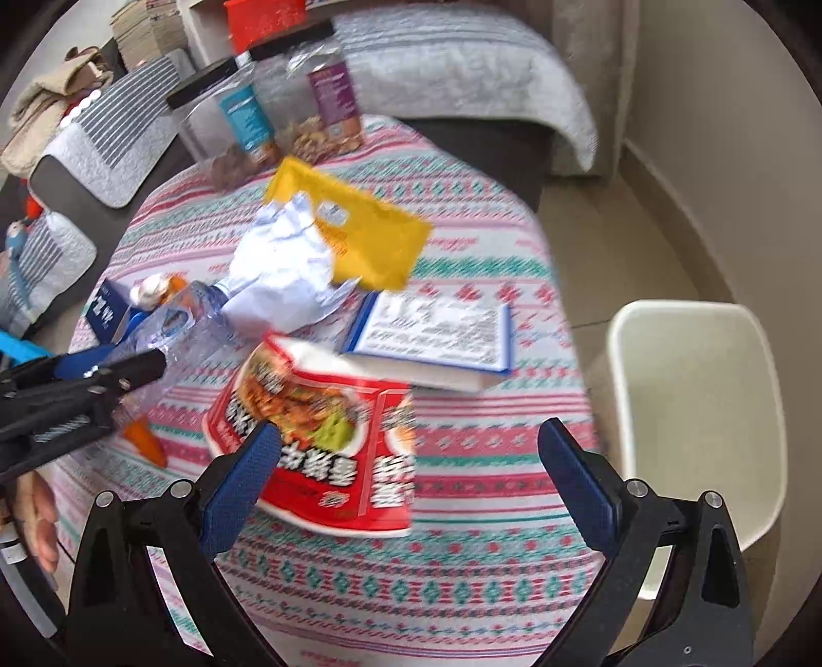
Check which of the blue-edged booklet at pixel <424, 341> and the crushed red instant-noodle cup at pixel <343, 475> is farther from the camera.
the blue-edged booklet
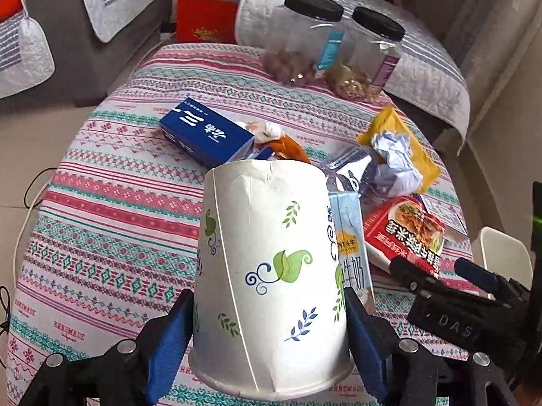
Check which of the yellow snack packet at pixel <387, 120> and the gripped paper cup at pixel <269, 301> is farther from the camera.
the yellow snack packet
